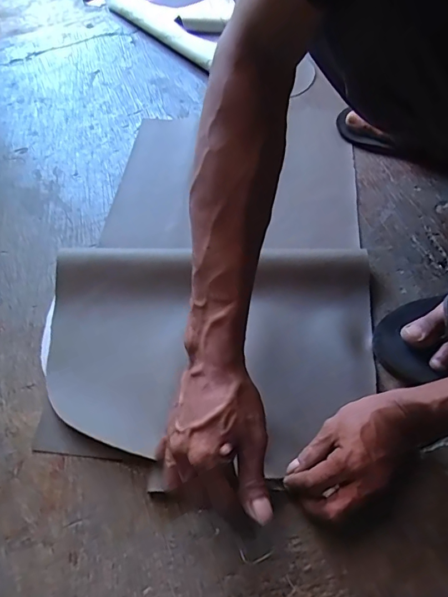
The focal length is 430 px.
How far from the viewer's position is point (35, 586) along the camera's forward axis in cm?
42.5

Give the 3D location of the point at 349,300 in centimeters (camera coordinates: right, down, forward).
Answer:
(15.7, 0.2, 53.9)

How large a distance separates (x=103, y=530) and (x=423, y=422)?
1.092ft

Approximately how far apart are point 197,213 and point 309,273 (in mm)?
237

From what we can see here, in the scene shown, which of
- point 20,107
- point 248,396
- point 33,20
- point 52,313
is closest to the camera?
point 248,396

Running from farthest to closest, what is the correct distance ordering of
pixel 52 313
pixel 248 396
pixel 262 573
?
pixel 52 313 > pixel 262 573 > pixel 248 396

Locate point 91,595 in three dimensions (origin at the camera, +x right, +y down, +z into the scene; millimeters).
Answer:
(-126, 281, 421)

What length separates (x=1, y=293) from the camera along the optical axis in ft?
1.922

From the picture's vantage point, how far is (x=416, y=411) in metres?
0.411

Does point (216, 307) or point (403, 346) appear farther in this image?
point (403, 346)

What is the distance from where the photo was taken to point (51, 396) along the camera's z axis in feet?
1.677

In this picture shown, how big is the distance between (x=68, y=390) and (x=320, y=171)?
469mm

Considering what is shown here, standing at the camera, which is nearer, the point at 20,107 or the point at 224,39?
the point at 224,39

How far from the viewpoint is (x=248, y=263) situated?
35.9cm

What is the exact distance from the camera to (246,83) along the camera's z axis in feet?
1.027

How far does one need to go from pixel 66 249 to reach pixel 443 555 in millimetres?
551

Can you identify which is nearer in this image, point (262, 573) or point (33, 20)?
point (262, 573)

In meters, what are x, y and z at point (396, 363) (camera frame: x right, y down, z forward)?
(0.197, 0.073, 0.496)

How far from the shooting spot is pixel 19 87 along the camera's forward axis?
31.30 inches

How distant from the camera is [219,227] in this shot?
0.341 m

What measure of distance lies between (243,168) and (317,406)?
0.291m

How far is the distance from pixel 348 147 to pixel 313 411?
0.426 meters

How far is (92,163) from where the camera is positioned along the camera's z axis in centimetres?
69.8
